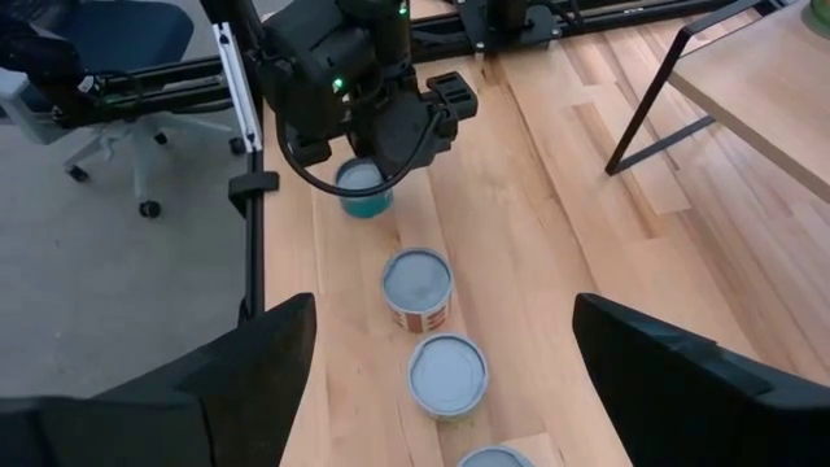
[request] Measure the sideways offset of the teal-sided can seen at <358, 175> from the jaws.
[reply] 0.070m to the left.
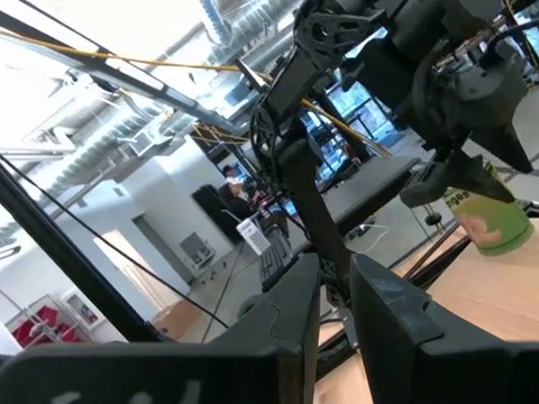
[request] Measure the sideways offset of the teal-sided can from the jaws.
[reply] 0.208m to the right.
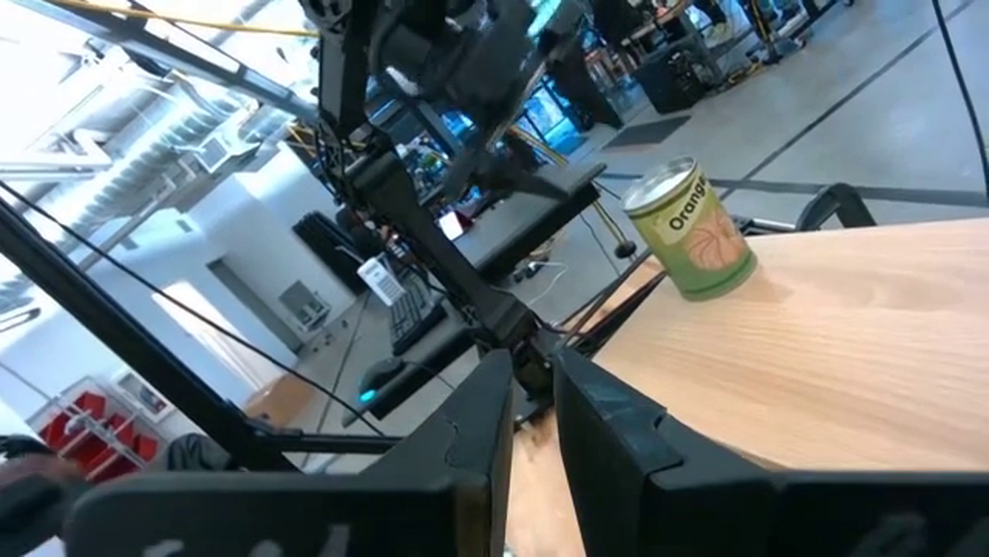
[request] Measure the sideways offset of the can from the jaws.
[reply] 0.134m to the right.
